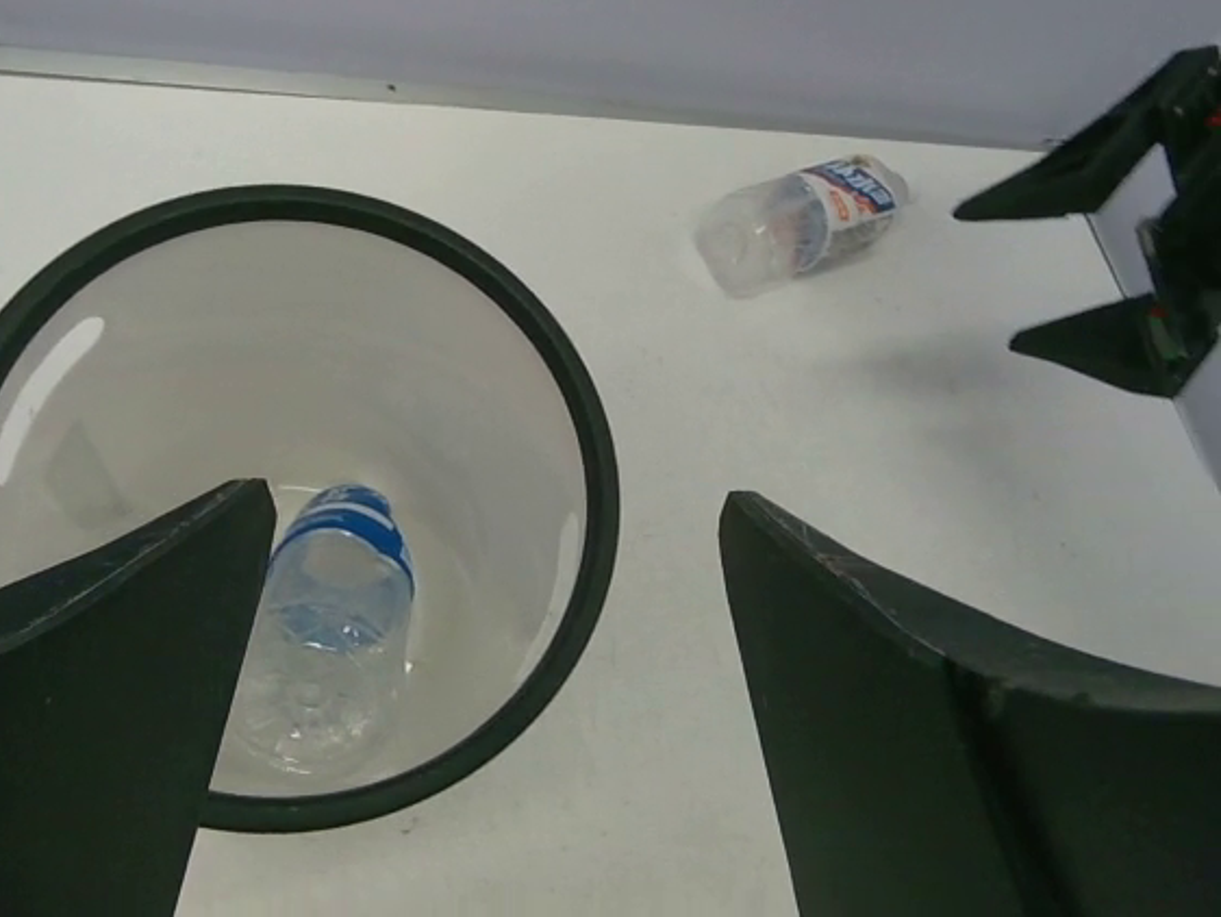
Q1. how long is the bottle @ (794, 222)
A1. 16.3 centimetres

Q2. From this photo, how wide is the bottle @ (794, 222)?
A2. 7.0 centimetres

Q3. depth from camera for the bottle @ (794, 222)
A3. 63.3 centimetres

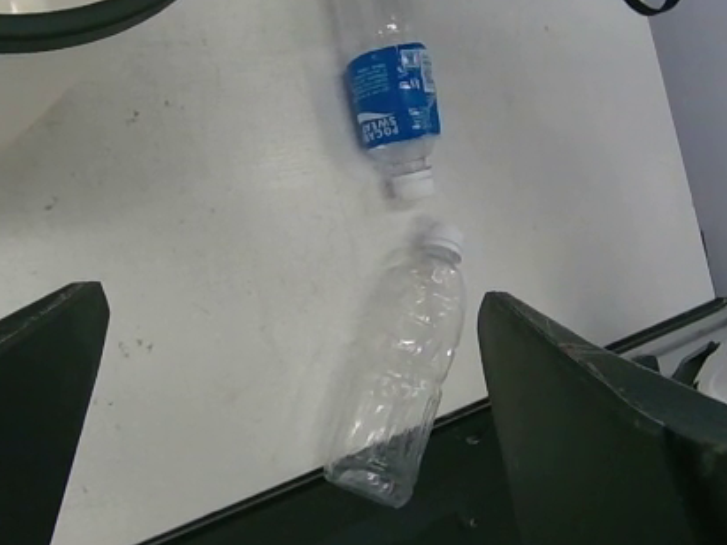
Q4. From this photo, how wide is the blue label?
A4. 6.2 centimetres

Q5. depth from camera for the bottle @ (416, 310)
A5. 52.7 centimetres

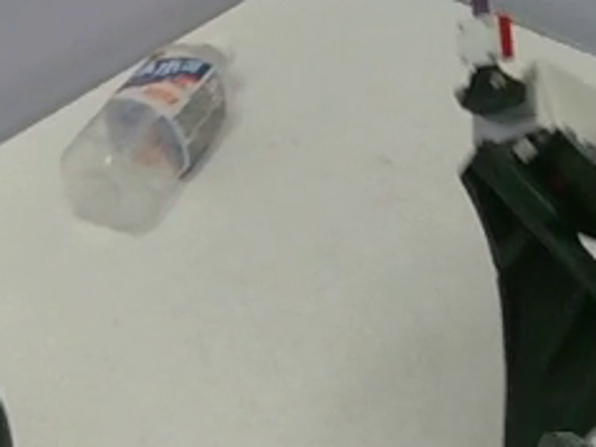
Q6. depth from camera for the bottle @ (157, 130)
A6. 71.7 centimetres

